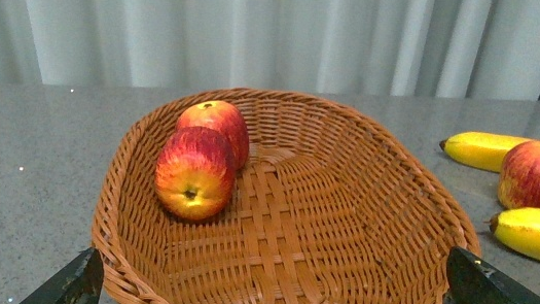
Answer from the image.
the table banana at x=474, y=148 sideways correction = 26 centimetres right
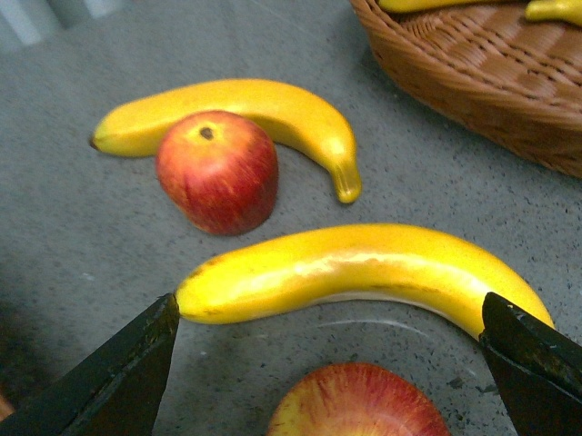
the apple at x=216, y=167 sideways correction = 5 centimetres left
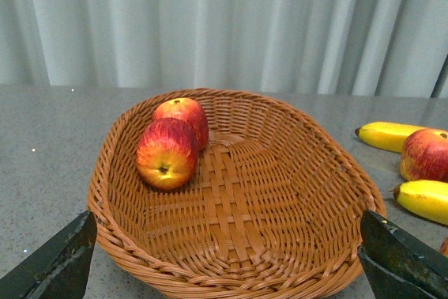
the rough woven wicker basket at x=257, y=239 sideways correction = 5 centimetres right
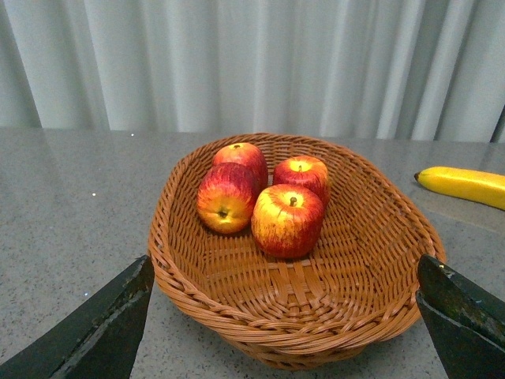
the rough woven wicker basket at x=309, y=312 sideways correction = 4 centimetres right
